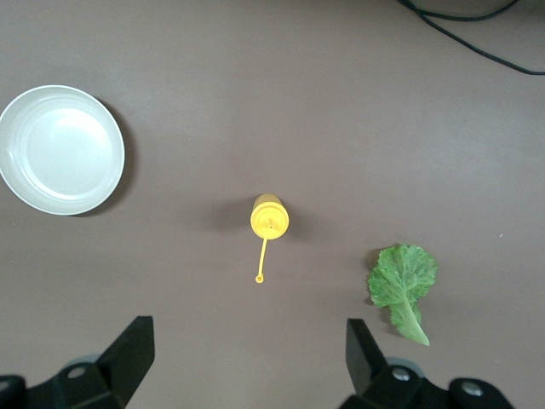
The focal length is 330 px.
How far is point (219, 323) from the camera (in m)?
0.575
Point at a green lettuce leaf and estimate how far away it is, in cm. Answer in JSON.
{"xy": [402, 277], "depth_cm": 55.1}
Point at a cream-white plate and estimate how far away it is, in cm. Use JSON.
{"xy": [61, 140], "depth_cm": 52.4}
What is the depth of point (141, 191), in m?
0.543
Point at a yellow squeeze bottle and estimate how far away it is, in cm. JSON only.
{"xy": [269, 221], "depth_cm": 40.0}
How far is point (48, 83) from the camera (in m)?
0.518
